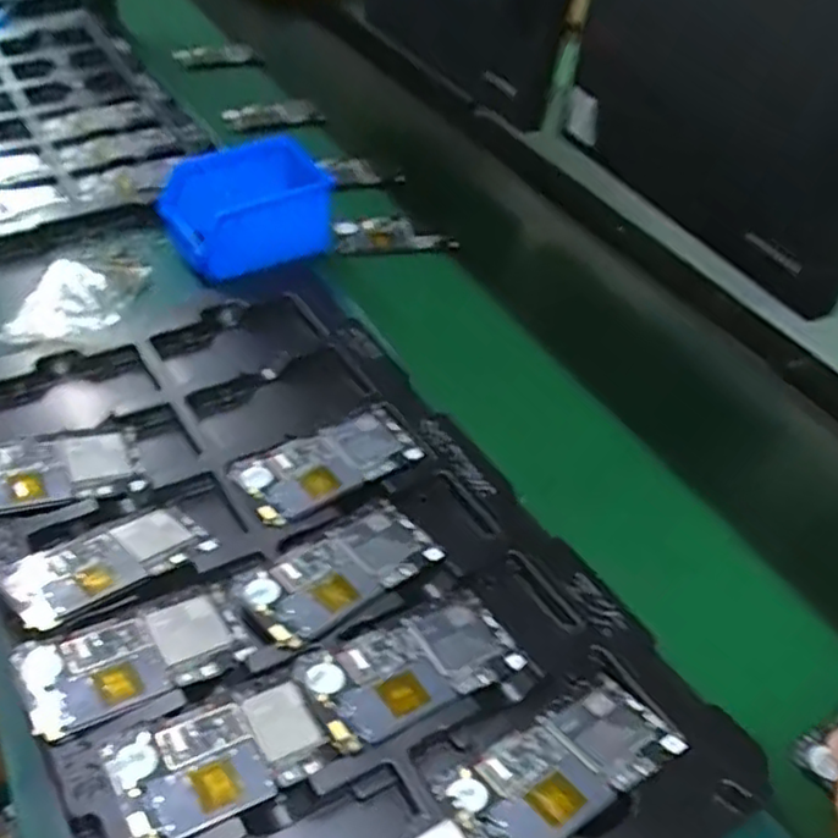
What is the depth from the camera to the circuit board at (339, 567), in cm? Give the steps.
Edges: (257, 625), (414, 523)
Physical span across the line of sight ≈ 11.7 cm
Apparent span = √((414 - 257)² + (625 - 523)²) = 187 px
Focal length ≈ 800 px
Depth = focal length × physical span / apparent span = 800 × 11.7 / 187 = 50.1 cm
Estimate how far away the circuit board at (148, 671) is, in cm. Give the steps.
Edges: (22, 698), (249, 629)
Physical span across the line of sight ≈ 13.6 cm
Apparent span = √((249 - 22)² + (698 - 629)²) = 237 px
Depth = focal length × physical span / apparent span = 800 × 13.6 / 237 = 45.9 cm
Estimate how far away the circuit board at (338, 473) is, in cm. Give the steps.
Edges: (250, 499), (408, 432)
Physical span across the line of sight ≈ 12.1 cm
Apparent span = √((408 - 250)² + (499 - 432)²) = 172 px
Depth = focal length × physical span / apparent span = 800 × 12.1 / 172 = 56.3 cm
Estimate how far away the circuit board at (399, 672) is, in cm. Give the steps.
Edges: (314, 709), (509, 633)
Physical span across the line of sight ≈ 12.0 cm
Apparent span = √((509 - 314)² + (709 - 633)²) = 209 px
Depth = focal length × physical span / apparent span = 800 × 12.0 / 209 = 45.9 cm
